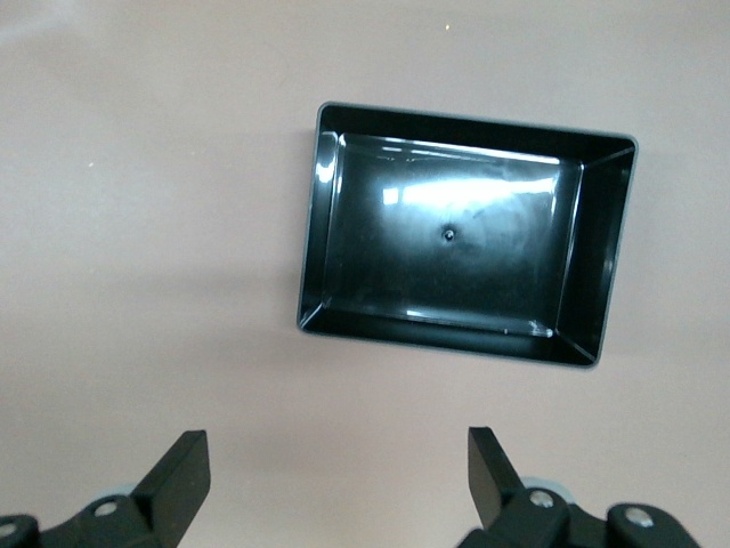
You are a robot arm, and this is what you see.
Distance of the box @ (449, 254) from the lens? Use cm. 54.8 cm
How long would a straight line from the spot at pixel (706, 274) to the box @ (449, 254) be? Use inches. 12.4 in
